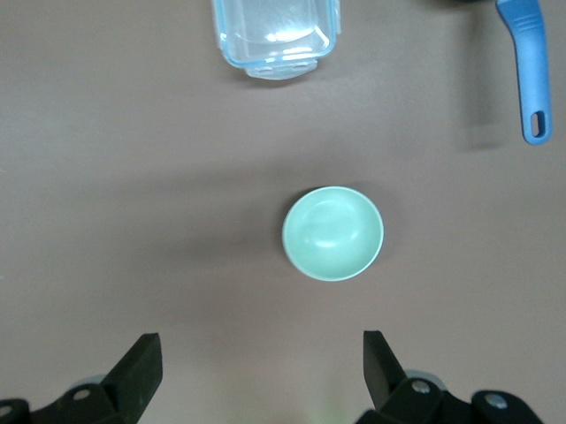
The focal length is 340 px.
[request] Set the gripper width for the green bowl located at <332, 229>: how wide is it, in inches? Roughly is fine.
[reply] Looks like 6 inches.
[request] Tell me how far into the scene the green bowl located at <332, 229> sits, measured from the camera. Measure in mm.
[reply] That's 509 millimetres.
